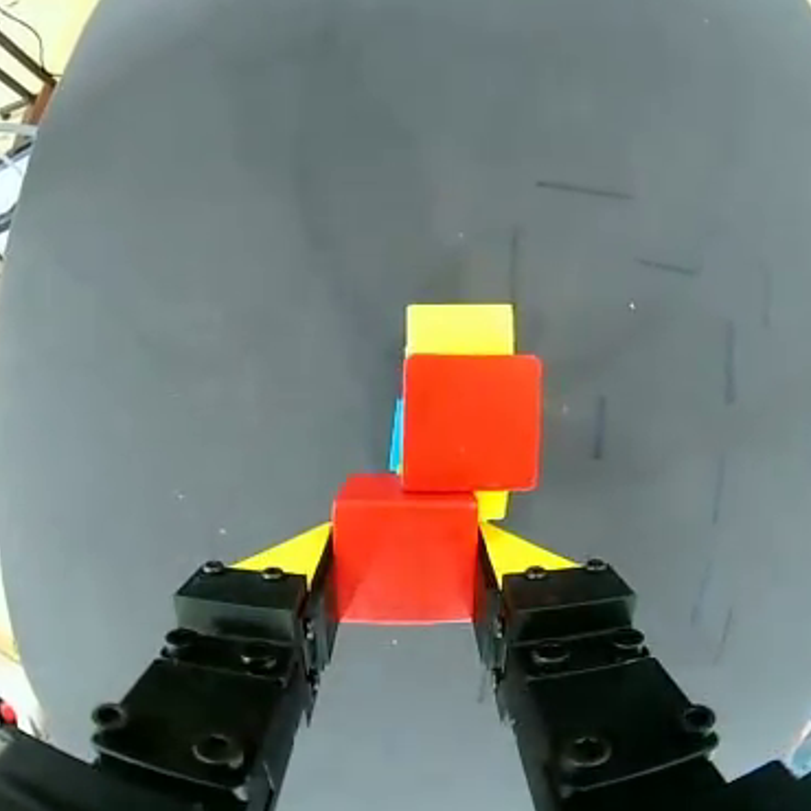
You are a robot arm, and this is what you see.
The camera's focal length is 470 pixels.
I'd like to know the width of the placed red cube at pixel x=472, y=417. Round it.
It measures about 3 centimeters.
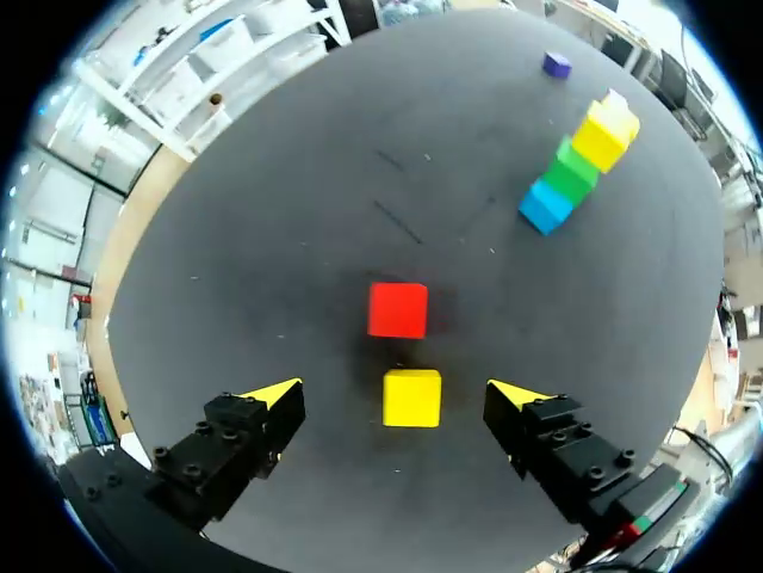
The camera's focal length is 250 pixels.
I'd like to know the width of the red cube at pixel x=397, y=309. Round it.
It measures about 3 centimeters.
